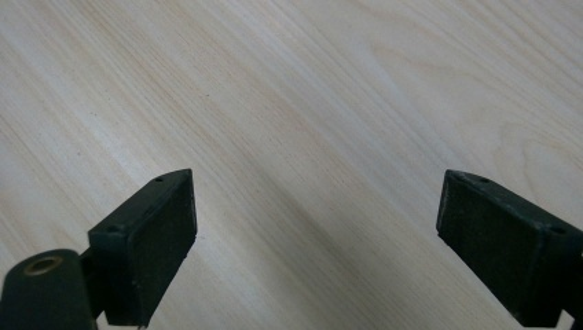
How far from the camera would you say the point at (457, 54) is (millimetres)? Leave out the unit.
151
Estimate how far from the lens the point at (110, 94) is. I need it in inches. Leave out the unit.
6
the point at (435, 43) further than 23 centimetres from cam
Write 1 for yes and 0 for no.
0
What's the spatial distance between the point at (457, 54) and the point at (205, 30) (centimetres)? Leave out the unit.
13
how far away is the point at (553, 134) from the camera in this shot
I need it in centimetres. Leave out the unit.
14
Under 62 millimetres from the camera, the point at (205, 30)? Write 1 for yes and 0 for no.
0
